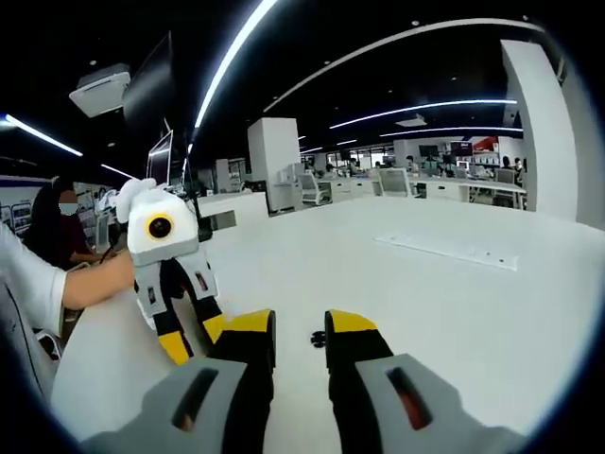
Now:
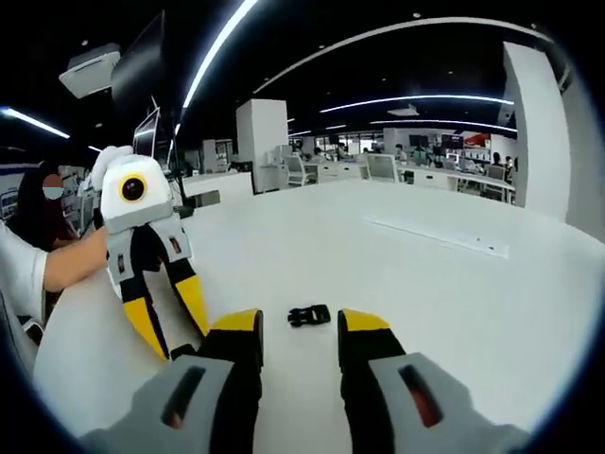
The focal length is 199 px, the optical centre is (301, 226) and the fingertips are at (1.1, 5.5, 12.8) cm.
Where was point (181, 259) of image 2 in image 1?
[208, 297]
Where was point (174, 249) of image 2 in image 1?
[200, 285]
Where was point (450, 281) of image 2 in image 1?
[459, 297]
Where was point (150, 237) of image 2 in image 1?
[177, 271]
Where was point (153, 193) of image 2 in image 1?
[180, 231]
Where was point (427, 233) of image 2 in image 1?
[438, 250]
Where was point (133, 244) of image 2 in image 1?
[162, 278]
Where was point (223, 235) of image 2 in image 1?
[242, 260]
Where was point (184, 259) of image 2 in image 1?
[211, 297]
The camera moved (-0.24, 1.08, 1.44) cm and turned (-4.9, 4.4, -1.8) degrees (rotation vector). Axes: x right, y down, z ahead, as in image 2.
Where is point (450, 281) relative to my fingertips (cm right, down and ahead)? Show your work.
Same point in image 1: (459, 297)
Lens distortion: too large to triangulate
Estimated depth ≈ 16.6 cm
Right of the camera ≈ 16.2 cm
Down from the camera ≈ 6.0 cm
From the fingertips = (right, down, depth) − fingertips = (16.2, 6.0, 16.6) − (1.1, 5.5, 12.8) = (15.1, 0.5, 3.8) cm
Would the fingertips close on that exact spot? no
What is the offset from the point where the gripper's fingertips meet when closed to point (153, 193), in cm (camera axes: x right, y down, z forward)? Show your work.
Same point in image 1: (180, 231)
Lens distortion: too large to triangulate
Estimated depth ≈ 13.7 cm
Right of the camera ≈ -12.9 cm
Down from the camera ≈ -2.9 cm
From the fingertips = (right, down, depth) − fingertips = (-12.9, -2.9, 13.7) − (1.1, 5.5, 12.8) = (-14.0, -8.4, 0.9) cm
Would the fingertips close on that exact spot? no
